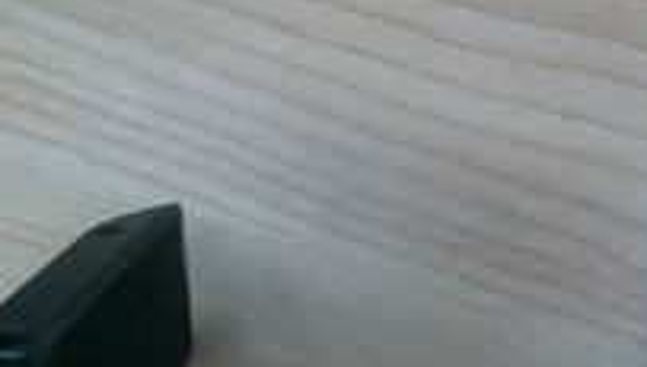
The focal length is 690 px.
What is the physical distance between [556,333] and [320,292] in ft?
0.119

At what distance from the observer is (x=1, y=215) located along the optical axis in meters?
0.119

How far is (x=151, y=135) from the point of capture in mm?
124

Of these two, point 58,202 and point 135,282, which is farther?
point 58,202

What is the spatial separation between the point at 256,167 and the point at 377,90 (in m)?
0.026

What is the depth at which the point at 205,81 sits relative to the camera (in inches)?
5.08

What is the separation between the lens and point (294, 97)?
0.411 ft

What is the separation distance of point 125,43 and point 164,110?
0.018 metres

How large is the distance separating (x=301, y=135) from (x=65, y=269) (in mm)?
55

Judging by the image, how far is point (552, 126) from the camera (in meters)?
0.118

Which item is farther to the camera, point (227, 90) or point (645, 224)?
point (227, 90)

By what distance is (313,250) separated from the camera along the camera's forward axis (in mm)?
110

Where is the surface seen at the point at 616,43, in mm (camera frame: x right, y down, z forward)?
(55, -26, 125)

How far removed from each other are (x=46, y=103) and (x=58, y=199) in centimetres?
2.1

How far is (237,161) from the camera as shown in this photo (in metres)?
0.120

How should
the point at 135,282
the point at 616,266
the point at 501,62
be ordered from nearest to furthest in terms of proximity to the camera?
the point at 135,282, the point at 616,266, the point at 501,62

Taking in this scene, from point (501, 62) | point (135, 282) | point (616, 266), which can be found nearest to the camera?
point (135, 282)

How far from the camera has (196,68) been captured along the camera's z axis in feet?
0.429

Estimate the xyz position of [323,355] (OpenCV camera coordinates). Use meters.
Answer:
(0.000, 0.025, 0.101)

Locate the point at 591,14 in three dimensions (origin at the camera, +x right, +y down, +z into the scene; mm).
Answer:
(51, -32, 129)

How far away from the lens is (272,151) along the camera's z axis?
0.394ft

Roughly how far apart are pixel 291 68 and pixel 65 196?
0.146ft

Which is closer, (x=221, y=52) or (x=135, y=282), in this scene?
(x=135, y=282)
